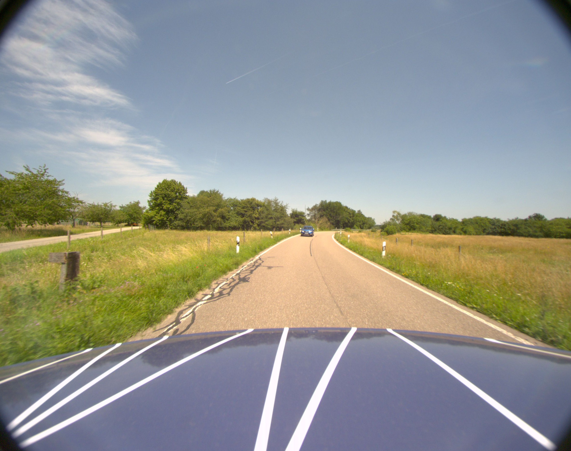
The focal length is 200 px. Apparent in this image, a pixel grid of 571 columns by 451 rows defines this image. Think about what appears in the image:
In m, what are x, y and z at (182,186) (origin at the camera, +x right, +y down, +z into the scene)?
(-26.35, -10.41, 50.48)

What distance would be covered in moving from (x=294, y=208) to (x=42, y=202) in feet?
183

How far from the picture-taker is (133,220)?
6642 cm

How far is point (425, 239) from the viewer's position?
109 ft

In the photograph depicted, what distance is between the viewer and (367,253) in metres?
11.7

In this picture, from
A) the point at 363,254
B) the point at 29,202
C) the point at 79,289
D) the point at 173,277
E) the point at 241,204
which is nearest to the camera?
the point at 79,289

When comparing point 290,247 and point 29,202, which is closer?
point 290,247

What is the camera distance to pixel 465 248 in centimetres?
2192

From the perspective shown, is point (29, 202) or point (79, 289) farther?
point (29, 202)

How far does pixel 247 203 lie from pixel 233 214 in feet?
17.8

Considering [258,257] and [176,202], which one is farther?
[176,202]

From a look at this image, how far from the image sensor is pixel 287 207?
198 feet

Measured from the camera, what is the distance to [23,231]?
19.0 m

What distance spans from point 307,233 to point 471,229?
84825mm

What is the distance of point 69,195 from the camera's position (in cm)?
2495

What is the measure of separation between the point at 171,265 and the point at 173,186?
154 feet

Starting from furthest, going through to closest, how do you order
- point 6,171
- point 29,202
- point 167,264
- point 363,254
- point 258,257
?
point 6,171 → point 29,202 → point 363,254 → point 258,257 → point 167,264

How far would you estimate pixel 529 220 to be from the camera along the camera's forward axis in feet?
249

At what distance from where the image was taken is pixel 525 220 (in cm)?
7575

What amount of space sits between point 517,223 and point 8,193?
418 ft

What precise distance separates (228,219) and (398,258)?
159 feet

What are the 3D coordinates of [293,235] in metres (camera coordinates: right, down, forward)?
(0.96, 1.17, 28.75)

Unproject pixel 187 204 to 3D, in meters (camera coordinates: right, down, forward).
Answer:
(-23.69, -5.51, 48.04)
